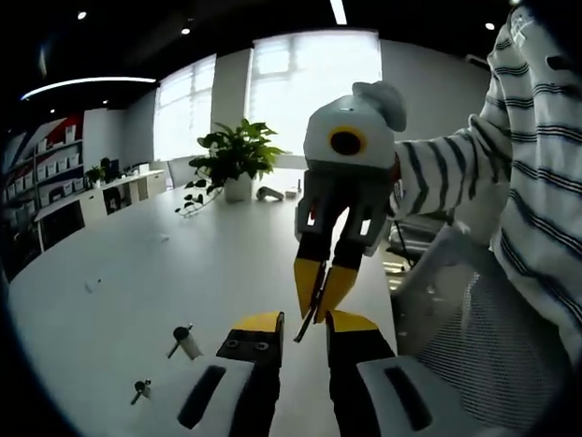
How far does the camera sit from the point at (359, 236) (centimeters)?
14.6 cm

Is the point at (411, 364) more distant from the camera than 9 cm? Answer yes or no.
no

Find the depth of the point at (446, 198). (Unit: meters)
0.222 m

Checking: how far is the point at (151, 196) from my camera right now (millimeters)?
2551 mm

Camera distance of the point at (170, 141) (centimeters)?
311.9 cm

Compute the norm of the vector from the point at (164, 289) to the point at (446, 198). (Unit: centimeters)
50.4 cm

